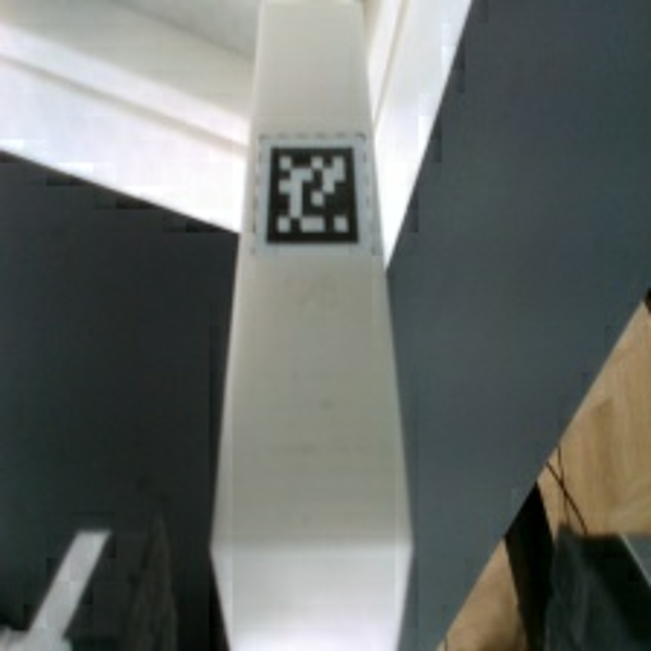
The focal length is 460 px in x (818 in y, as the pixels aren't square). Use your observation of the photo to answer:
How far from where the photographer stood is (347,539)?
7.1cm

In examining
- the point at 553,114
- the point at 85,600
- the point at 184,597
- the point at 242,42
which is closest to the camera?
the point at 85,600

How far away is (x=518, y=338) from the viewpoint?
27.2cm

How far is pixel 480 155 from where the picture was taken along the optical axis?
218mm

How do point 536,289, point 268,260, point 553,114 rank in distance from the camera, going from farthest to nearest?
point 536,289 → point 553,114 → point 268,260

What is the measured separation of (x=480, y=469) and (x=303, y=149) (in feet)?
0.83

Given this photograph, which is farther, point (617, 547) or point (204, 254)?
point (204, 254)

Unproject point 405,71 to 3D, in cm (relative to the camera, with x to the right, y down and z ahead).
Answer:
(2.7, -5.0, 16.5)

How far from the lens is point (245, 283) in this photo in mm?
92

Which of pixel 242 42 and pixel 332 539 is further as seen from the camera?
pixel 242 42

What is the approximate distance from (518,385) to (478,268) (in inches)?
2.71

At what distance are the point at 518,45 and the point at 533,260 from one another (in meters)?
0.08

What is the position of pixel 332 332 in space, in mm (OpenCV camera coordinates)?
(0, 1, 88)

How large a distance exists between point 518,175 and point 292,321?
0.17m

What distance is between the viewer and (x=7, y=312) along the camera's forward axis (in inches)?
9.04

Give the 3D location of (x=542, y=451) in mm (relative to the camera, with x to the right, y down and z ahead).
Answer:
(147, 51, 320)

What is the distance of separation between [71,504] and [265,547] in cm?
27.8

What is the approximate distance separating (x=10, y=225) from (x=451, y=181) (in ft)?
0.68

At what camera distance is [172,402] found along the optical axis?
267mm

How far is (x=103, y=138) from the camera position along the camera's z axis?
0.548 ft

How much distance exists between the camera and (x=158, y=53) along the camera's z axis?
16.8cm

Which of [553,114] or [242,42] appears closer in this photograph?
[242,42]

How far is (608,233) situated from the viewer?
24.6 cm
